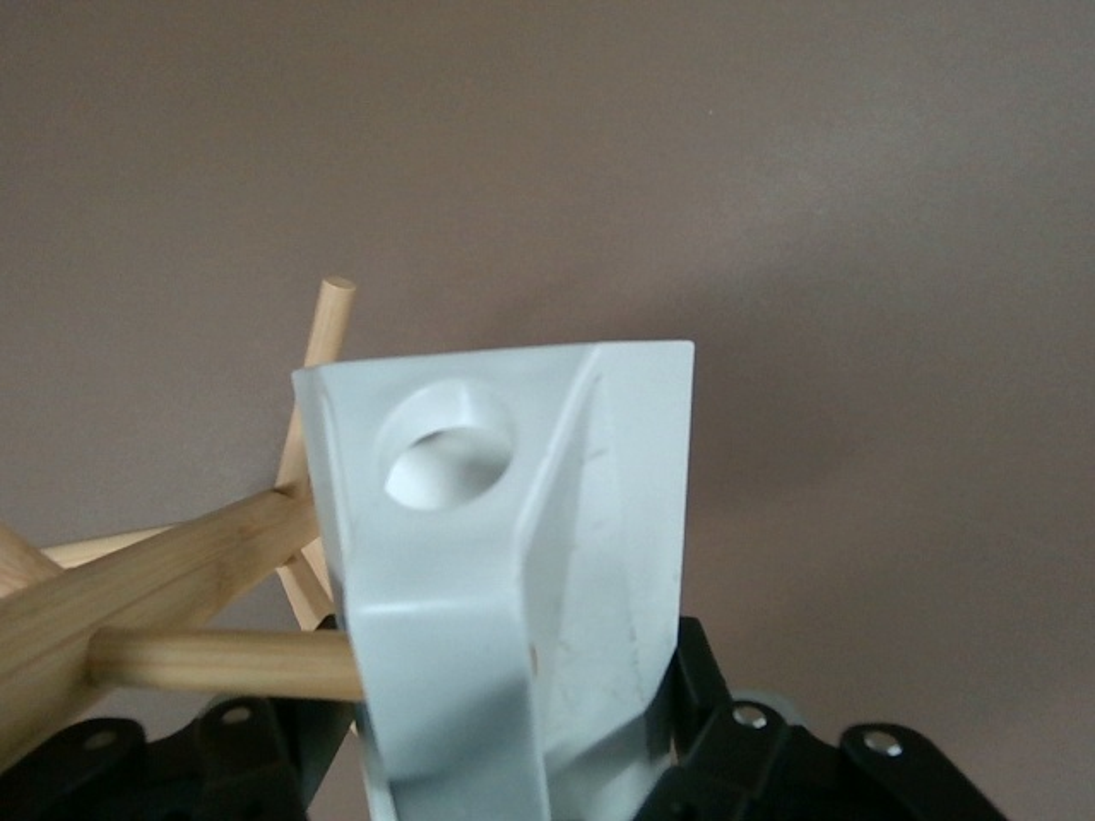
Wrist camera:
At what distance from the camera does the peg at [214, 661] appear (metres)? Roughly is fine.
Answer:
approx. 0.11 m
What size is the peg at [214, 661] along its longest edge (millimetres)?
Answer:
approx. 45 mm
